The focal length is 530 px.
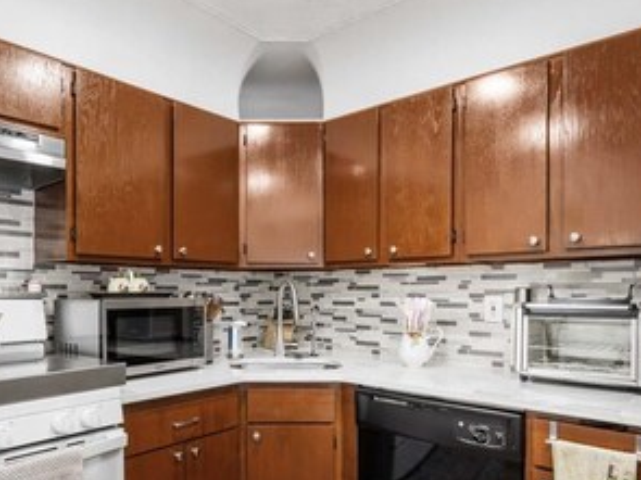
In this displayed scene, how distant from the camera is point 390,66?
9.50 feet

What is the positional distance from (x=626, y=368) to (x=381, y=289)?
124 cm

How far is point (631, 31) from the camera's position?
2165 millimetres

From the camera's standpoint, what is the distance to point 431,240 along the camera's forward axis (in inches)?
101

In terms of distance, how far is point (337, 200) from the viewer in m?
2.90

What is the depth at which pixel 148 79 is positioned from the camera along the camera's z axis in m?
2.59

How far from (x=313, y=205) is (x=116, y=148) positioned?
1.08 m

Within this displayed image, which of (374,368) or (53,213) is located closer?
(53,213)

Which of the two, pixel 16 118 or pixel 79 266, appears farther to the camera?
pixel 79 266

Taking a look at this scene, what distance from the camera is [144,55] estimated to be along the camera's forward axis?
8.46 ft

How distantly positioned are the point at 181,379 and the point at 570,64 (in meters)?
1.97

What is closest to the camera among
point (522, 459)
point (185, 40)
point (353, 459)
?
point (522, 459)

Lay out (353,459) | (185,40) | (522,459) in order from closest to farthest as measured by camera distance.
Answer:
(522,459) → (353,459) → (185,40)

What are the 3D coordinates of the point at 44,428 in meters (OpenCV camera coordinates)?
(-0.84, 0.58, 1.47)

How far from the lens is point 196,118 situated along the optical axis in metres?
2.69

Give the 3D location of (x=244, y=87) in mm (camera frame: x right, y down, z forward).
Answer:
(-471, -854, 3203)

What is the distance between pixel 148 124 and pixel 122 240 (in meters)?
0.55

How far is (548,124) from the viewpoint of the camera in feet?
7.57

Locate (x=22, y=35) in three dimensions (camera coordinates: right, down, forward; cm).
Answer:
(-120, -80, 211)

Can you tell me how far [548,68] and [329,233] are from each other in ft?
3.92

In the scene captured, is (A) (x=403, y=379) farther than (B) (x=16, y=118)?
Yes

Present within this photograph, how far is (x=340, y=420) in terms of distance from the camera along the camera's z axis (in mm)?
2335

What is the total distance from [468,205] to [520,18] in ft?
2.62
